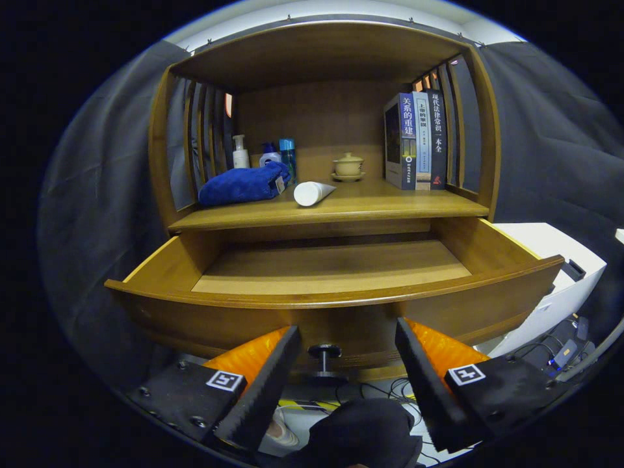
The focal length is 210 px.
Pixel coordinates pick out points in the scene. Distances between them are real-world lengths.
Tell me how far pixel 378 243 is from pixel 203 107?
0.62 m

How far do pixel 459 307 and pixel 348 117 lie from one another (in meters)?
0.63

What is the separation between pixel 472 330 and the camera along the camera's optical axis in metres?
0.14

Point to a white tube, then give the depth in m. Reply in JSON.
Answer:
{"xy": [312, 192], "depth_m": 0.316}

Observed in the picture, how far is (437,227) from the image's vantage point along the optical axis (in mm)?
439

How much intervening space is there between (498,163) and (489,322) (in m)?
0.28

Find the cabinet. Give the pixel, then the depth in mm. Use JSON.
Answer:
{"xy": [325, 117], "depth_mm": 554}

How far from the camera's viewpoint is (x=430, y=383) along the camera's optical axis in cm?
5.7

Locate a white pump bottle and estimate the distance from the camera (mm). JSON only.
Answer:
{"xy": [239, 151], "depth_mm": 564}

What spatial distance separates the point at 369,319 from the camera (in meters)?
0.13

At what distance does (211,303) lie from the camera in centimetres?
14.1

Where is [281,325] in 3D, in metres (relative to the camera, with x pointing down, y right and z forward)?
(0.076, -0.024, 0.142)

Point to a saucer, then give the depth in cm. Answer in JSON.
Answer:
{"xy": [348, 179], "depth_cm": 54.2}

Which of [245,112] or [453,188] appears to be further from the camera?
[245,112]

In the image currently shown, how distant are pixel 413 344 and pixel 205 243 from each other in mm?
450

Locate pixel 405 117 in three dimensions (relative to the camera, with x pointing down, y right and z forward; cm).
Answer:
(-27.6, 17.9, 34.3)

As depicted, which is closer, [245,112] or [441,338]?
[441,338]

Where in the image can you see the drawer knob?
(324, 356)

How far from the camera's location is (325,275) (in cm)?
37.3

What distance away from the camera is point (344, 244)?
47.8cm

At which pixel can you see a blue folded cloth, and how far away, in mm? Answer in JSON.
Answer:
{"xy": [244, 184], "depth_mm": 402}

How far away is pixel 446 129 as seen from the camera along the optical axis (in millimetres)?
342

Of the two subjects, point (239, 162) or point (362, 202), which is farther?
point (239, 162)
